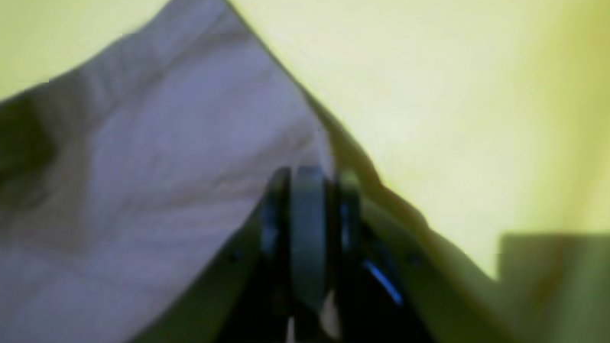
depth of the spot at (x=380, y=137)
(1) 75 mm
(2) 40 mm
(3) 264 mm
(4) 141 mm
Answer:
4
depth of the spot at (x=245, y=182)
(1) 141 mm
(2) 48 mm
(3) 82 mm
(4) 28 mm
Answer:
1
depth of the spot at (x=486, y=33)
(1) 136 mm
(2) 199 mm
Answer:
1
